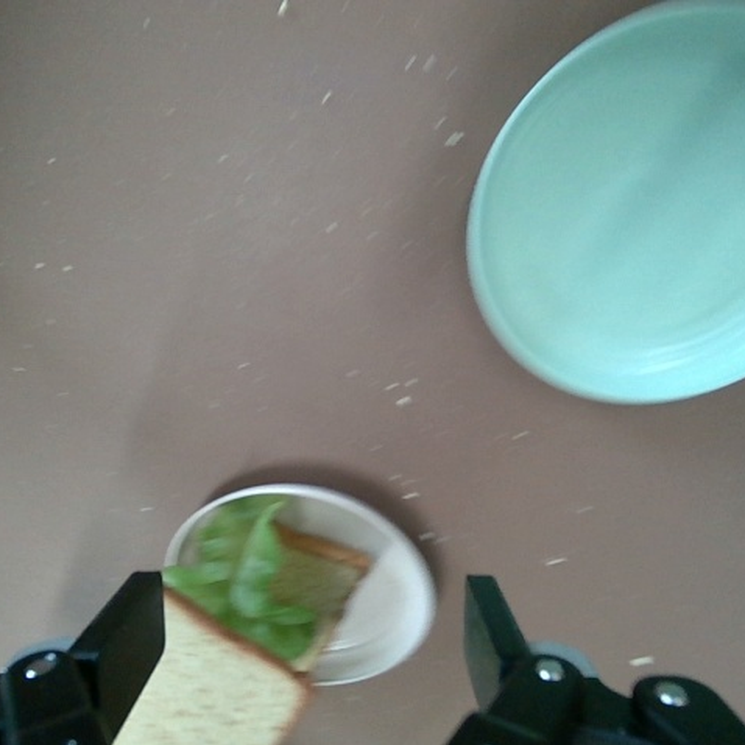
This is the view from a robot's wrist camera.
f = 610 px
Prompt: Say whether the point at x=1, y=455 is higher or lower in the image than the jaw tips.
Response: Higher.

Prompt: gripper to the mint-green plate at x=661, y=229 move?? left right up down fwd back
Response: Right 17.4 cm / up 12.0 cm / forward 17.1 cm.

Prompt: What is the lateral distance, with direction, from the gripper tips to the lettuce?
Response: Left 7.2 cm.

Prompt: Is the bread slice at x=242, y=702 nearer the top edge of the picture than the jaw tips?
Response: No.

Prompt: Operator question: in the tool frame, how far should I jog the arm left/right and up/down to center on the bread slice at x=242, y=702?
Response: Left 5.7 cm / down 15.5 cm.

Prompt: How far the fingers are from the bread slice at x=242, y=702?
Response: Approximately 24.1 cm.

